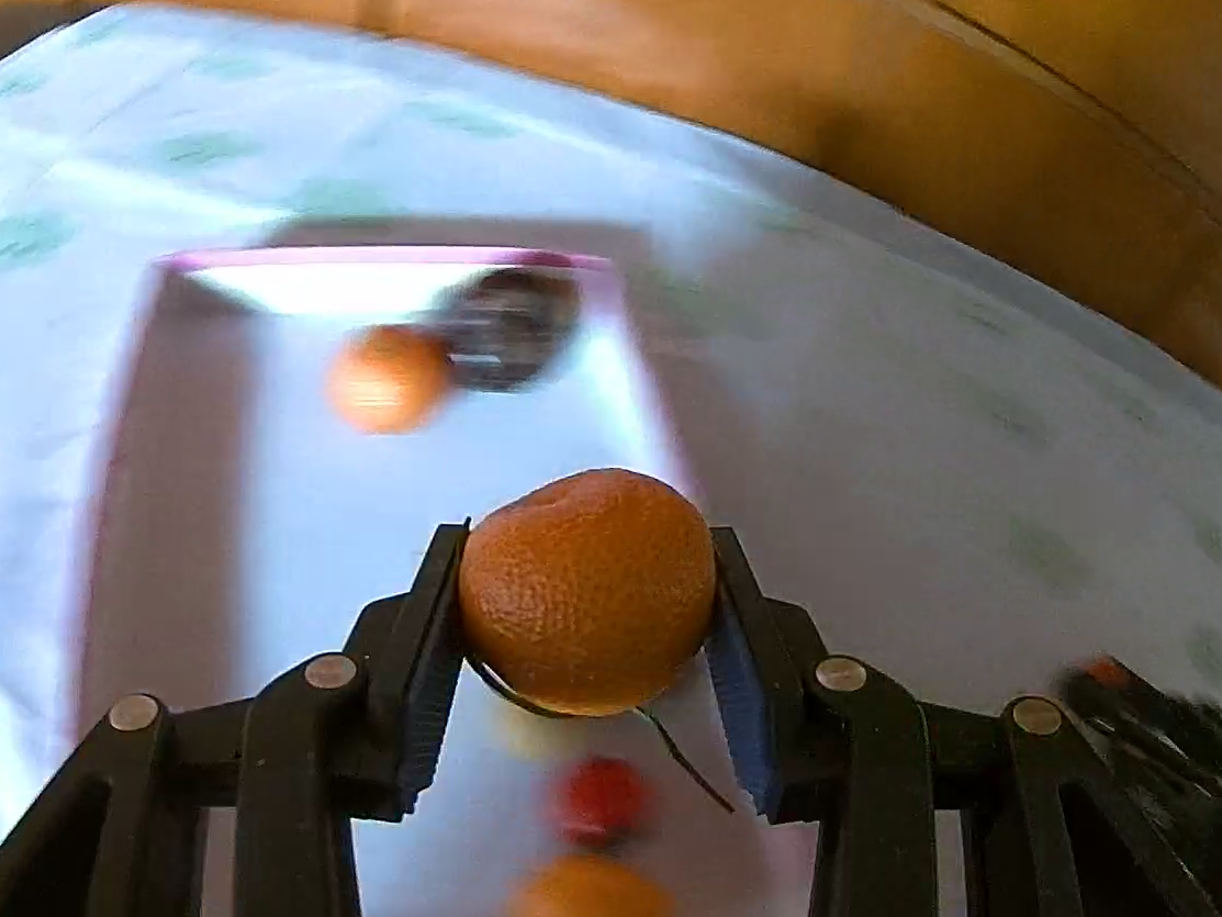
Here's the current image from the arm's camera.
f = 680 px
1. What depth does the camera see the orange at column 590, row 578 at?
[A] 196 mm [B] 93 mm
B
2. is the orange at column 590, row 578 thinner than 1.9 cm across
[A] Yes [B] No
B
